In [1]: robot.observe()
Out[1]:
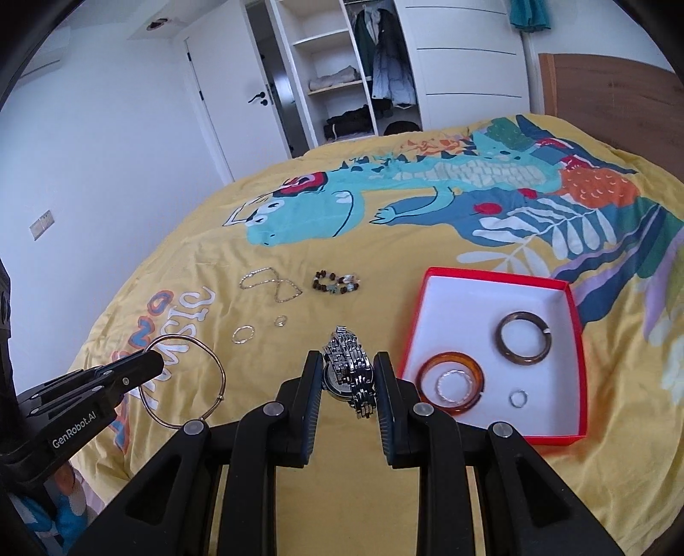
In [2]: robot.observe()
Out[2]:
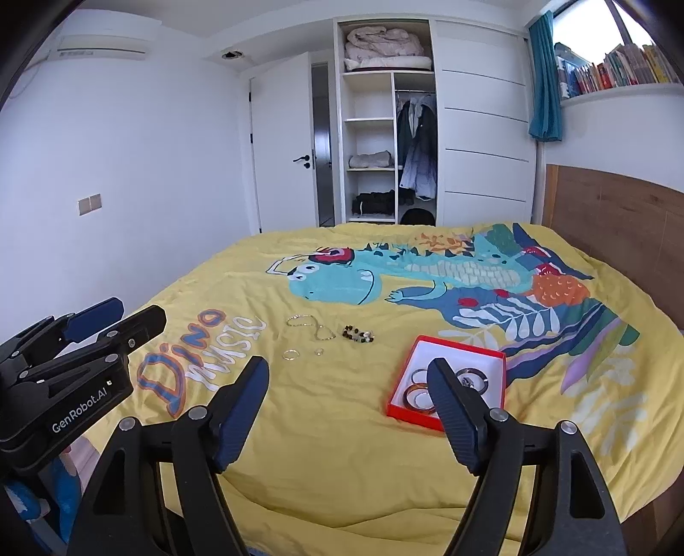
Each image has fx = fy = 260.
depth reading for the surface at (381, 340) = 0.621 metres.
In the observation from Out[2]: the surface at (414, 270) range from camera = 0.939 metres.
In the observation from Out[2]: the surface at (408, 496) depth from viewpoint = 0.286 metres.
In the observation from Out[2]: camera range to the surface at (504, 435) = 0.069 metres.
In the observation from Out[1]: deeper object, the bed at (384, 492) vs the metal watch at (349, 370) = The bed.
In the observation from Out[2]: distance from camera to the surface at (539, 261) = 0.838 metres.
